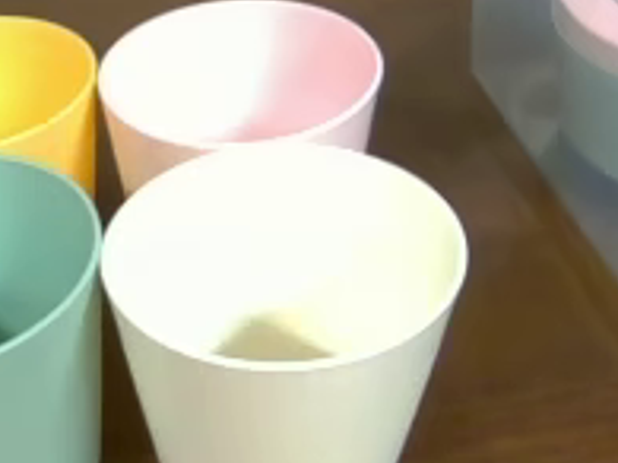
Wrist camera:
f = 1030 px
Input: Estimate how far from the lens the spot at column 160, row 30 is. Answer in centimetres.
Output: ~31.0 centimetres.
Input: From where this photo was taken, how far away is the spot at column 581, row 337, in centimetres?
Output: ~33.2 centimetres.
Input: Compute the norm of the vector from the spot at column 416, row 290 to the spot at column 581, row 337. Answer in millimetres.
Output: ~103 millimetres.
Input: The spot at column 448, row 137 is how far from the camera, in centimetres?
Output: ~41.4 centimetres.
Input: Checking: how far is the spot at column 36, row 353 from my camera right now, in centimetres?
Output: ~21.1 centimetres.
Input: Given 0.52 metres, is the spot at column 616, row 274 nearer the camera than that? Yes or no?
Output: Yes.
